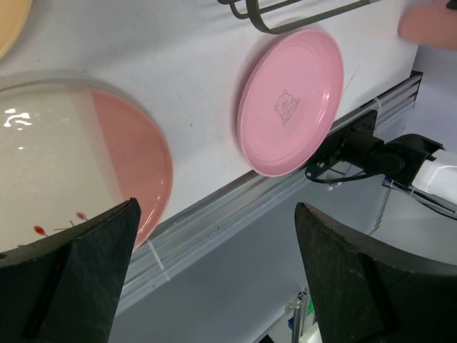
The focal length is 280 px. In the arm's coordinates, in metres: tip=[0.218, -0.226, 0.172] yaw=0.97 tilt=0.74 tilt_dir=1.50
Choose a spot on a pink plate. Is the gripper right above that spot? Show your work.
Pink plate: at (290, 98)
Spot straight below the gripper: (116, 123)
Error right in the image ≈ 0.243 m
Error up in the image ≈ -0.017 m, after correcting for the viewing angle (in raw pixels, the point is above the landing spot)
Image right, in the arm's axes = (cos(yaw), sin(yaw)) = (cos(0.97), sin(0.97)) = (0.565, 0.825)
Image up, in the arm's axes = (-sin(yaw), cos(yaw)) = (-0.825, 0.565)
Move = error right × image right + error up × image up = 0.243 × (0.565, 0.825) + (-0.017) × (-0.825, 0.565) = (0.151, 0.191) m
New position = tip + move = (0.218, -0.226) + (0.151, 0.191) = (0.369, -0.035) m
Distance to move = √(0.151² + 0.191²) = 0.243 m
Lined up (within 0.02 m)? 0.243 ≥ 0.02, so no
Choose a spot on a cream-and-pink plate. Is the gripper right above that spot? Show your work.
Cream-and-pink plate: at (81, 151)
Spot straight below the gripper: (116, 123)
Error right in the image ≈ -0.034 m
Error up in the image ≈ -0.020 m
Image right, in the arm's axes = (cos(yaw), sin(yaw)) = (cos(0.97), sin(0.97)) = (0.565, 0.825)
Image up, in the arm's axes = (-sin(yaw), cos(yaw)) = (-0.825, 0.565)
Move = error right × image right + error up × image up = -0.034 × (0.565, 0.825) + (-0.020) × (-0.825, 0.565) = (-0.003, -0.039) m
New position = tip + move = (0.218, -0.226) + (-0.003, -0.039) = (0.215, -0.265) m
Distance to move = √((-0.003)² + (-0.039)²) = 0.039 m
Lined up (within 0.02 m)? 0.039 ≥ 0.02, so no
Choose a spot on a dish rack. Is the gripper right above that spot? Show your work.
Dish rack: at (254, 12)
Spot straight below the gripper: (116, 123)
Error right in the image ≈ 0.066 m
Error up in the image ≈ 0.090 m
Image right, in the arm's axes = (cos(yaw), sin(yaw)) = (cos(0.97), sin(0.97)) = (0.565, 0.825)
Image up, in the arm's axes = (-sin(yaw), cos(yaw)) = (-0.825, 0.565)
Move = error right × image right + error up × image up = 0.066 × (0.565, 0.825) + 0.090 × (-0.825, 0.565) = (-0.037, 0.105) m
New position = tip + move = (0.218, -0.226) + (-0.037, 0.105) = (0.181, -0.121) m
Distance to move = √((-0.037)² + 0.105²) = 0.111 m
Lined up (within 0.02 m)? 0.111 ≥ 0.02, so no
